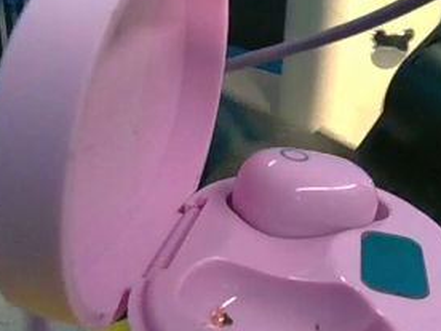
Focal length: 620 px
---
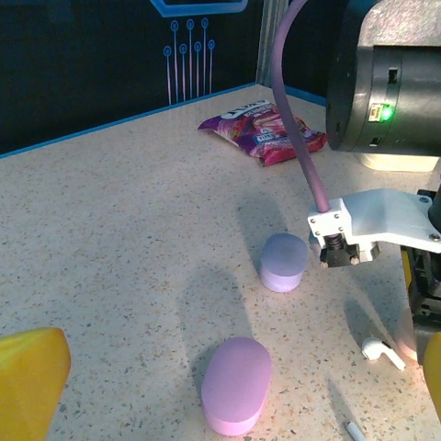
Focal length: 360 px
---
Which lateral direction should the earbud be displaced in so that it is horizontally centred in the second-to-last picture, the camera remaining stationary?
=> left
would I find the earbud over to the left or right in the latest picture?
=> right
